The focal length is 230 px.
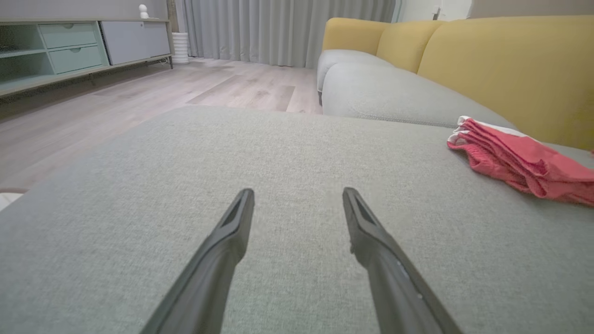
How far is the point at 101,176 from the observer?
0.829 feet

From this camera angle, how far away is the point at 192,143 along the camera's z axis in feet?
1.051

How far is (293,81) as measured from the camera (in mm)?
2535

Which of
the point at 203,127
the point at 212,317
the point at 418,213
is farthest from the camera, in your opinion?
the point at 203,127

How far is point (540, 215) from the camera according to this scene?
9.29 inches

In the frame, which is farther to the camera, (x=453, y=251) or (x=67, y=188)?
(x=67, y=188)

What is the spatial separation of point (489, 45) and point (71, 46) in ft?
7.852

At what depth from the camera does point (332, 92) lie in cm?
107.0

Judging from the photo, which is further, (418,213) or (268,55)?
(268,55)

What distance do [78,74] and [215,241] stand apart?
222.0 centimetres

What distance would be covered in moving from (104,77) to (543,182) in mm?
2954

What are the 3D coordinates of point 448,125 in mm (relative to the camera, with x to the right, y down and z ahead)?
(437, -150, 648)

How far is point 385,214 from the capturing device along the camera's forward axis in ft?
0.740

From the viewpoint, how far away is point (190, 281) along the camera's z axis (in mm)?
61

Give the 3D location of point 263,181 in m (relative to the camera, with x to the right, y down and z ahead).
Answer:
(-0.037, 0.004, 0.254)

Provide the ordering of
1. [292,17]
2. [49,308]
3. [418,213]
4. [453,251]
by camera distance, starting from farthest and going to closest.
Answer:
[292,17] → [418,213] → [453,251] → [49,308]

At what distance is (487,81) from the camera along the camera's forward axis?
88.5cm

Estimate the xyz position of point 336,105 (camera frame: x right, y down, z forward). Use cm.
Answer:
(15.3, -27.8, 88.2)

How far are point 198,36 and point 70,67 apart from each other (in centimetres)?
235.7

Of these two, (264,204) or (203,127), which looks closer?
(264,204)

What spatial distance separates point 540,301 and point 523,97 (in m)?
0.871

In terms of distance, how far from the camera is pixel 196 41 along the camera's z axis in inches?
133.67

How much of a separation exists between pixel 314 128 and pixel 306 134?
3.4 cm
